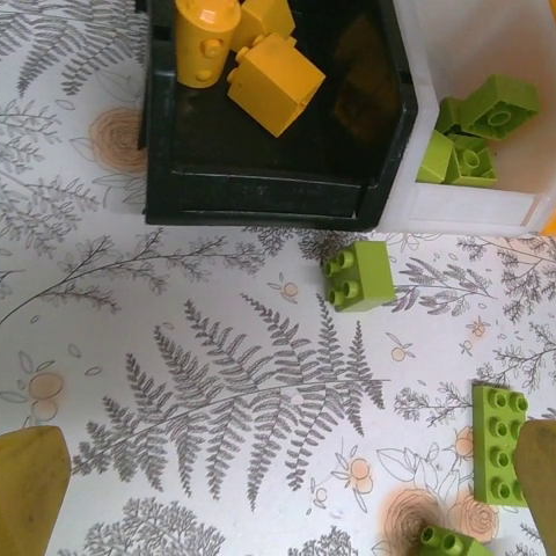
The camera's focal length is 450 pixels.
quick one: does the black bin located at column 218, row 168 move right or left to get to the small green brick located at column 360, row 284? right
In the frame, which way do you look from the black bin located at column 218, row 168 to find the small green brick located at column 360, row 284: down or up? down
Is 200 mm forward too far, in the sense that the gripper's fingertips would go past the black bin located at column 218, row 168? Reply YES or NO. YES
